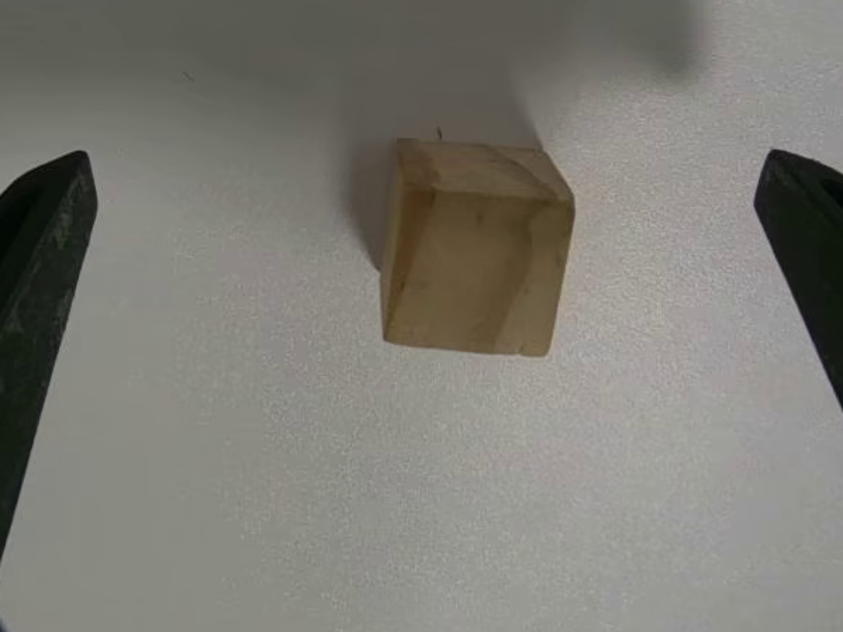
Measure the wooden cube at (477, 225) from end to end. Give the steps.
Real size ~ 3.3 cm
Edges: (465, 352), (485, 143)
Apparent size = sqrt((485 - 465)**2 + (352 - 143)**2) = 210 px
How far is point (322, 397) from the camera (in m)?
0.167
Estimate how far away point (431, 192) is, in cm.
12.7
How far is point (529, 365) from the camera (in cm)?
16.4
